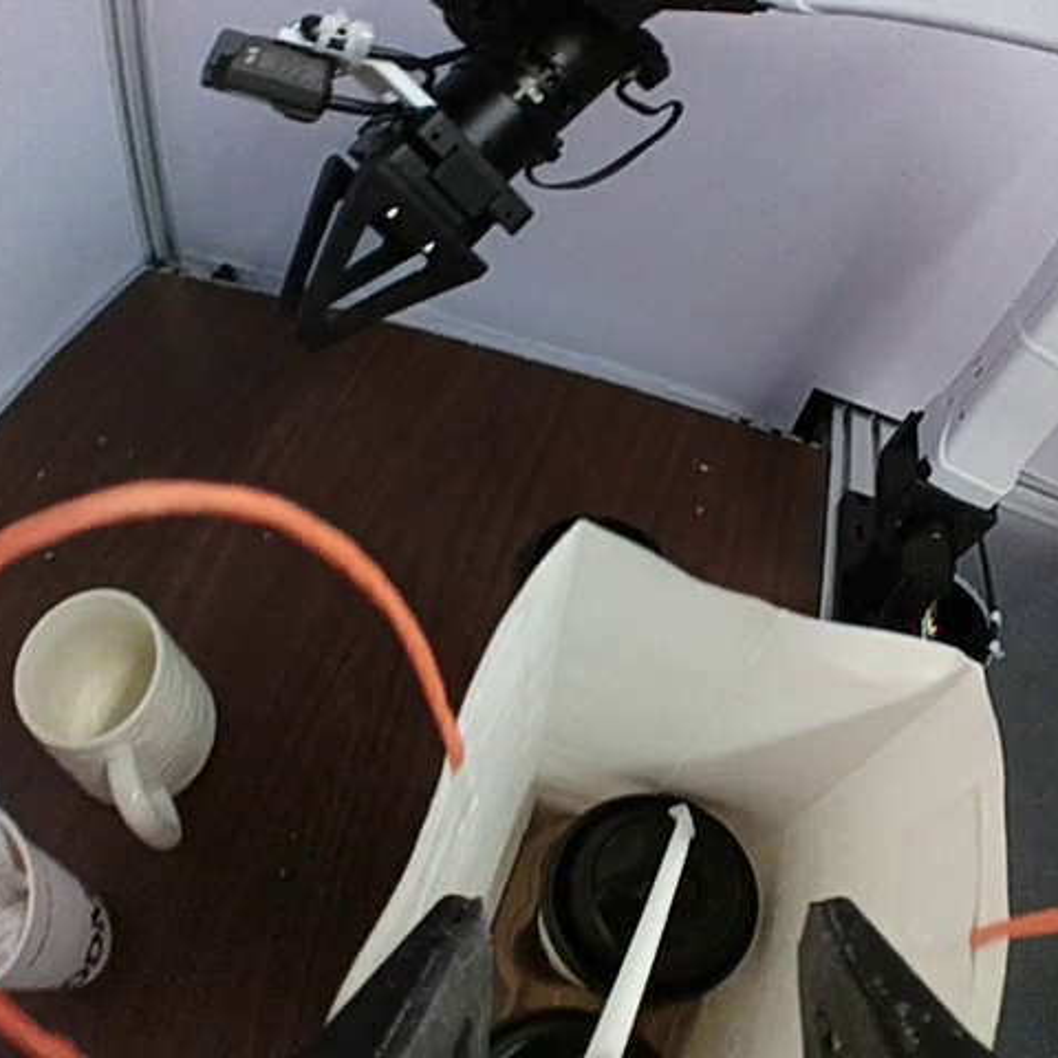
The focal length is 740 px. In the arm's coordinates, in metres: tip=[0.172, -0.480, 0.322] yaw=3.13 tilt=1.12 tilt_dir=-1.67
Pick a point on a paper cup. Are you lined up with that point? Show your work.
Paper cup: pixel (62, 946)
Spot straight below the gripper: (549, 1016)
Error right in the picture ≈ -0.227 m
Error up in the picture ≈ -0.010 m, after correcting for the viewing angle (in raw pixels, the point is above the landing spot)
Picture right, in the arm's axes = (cos(yaw), sin(yaw)) = (cos(3.13), sin(3.13)) = (-1.000, 0.012)
Picture up, in the arm's axes = (-sin(yaw), cos(yaw)) = (-0.012, -1.000)
Move = error right × picture right + error up × picture up = -0.227 × (-1.000, 0.012) + (-0.010) × (-0.012, -1.000) = (0.227, 0.007) m
Target = tip + move = (0.172, -0.480) + (0.227, 0.007) = (0.399, -0.473) m
Distance to move = √(0.227² + 0.007²) = 0.227 m
Lined up (within 0.02 m)? 0.227 ≥ 0.02, so no
